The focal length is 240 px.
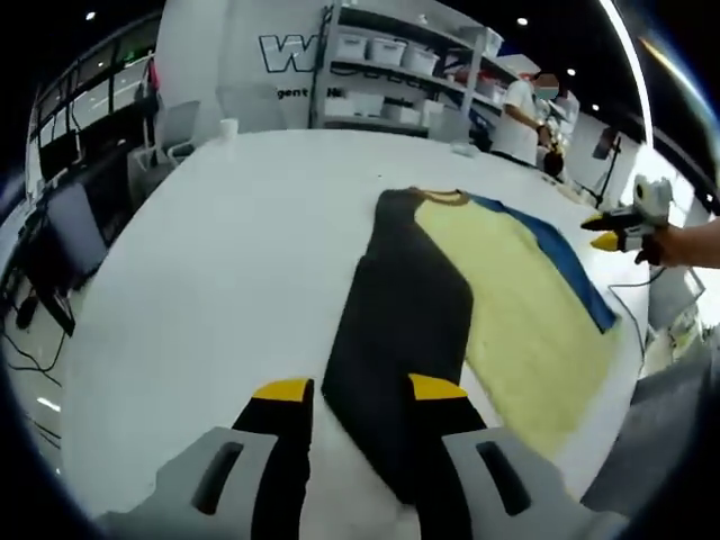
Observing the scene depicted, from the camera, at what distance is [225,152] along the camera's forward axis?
53.1 cm

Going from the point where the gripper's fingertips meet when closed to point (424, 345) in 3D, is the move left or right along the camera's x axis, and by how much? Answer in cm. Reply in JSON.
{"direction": "right", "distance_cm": 5.0}

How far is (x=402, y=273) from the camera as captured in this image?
0.238m

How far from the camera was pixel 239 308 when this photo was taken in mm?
184

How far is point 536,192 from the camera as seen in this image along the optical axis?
71.6 centimetres

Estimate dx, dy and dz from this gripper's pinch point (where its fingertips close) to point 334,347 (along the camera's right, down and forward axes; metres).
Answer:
(-0.020, 0.006, 0.044)

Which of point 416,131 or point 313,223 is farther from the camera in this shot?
point 416,131

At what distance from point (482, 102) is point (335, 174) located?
3.182 m

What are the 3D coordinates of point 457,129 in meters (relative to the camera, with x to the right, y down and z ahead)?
(0.926, -1.399, 1.970)

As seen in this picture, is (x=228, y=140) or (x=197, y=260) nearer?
(x=197, y=260)

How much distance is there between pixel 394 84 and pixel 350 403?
9.811 feet

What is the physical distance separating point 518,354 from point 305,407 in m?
0.198

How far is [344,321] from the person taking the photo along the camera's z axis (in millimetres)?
188

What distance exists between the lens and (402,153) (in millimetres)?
666

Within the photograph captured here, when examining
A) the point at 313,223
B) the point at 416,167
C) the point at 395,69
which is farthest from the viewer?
the point at 395,69

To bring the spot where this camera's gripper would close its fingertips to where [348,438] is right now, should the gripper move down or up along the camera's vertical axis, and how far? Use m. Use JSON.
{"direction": "down", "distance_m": 0.056}

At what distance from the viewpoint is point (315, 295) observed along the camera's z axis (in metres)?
0.209

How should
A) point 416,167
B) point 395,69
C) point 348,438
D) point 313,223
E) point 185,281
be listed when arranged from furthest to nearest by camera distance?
point 395,69 → point 416,167 → point 313,223 → point 185,281 → point 348,438

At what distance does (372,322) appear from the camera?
0.191 m

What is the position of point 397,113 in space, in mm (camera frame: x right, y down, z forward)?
(328, -1561, 2002)

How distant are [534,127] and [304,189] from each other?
168.4 centimetres

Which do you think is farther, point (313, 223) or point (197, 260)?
point (313, 223)

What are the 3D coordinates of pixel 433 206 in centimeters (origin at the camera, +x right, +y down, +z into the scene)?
(11.5, -10.6, 37.9)

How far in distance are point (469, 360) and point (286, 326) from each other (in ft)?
0.500

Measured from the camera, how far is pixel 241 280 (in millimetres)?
208

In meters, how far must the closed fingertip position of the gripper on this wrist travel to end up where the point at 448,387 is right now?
0.051

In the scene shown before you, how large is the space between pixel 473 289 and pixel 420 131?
2.365 meters
